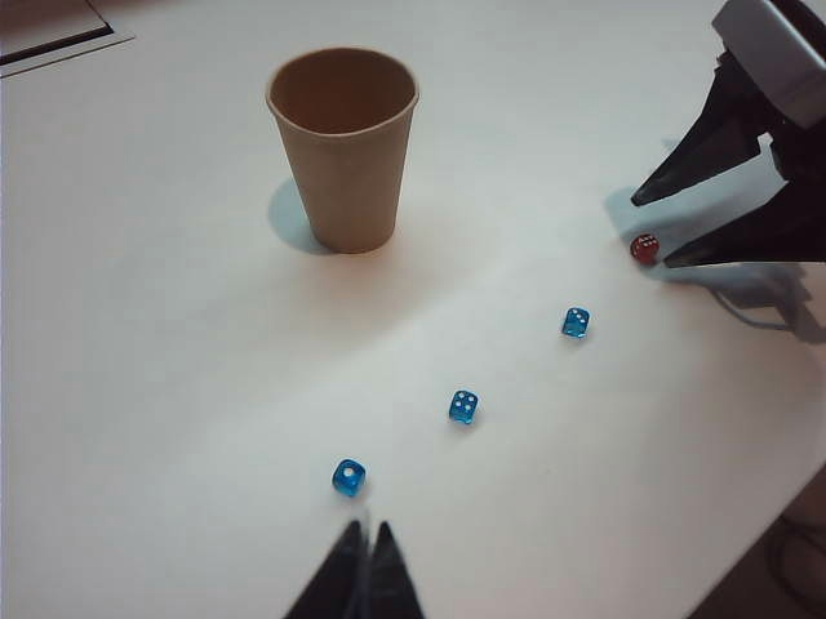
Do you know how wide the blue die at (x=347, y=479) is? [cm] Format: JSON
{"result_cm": 1.4}

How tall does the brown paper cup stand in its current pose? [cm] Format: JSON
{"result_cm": 9.2}

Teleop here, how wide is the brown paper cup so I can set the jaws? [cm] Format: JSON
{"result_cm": 6.4}

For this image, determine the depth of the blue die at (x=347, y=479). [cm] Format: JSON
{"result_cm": 25.5}

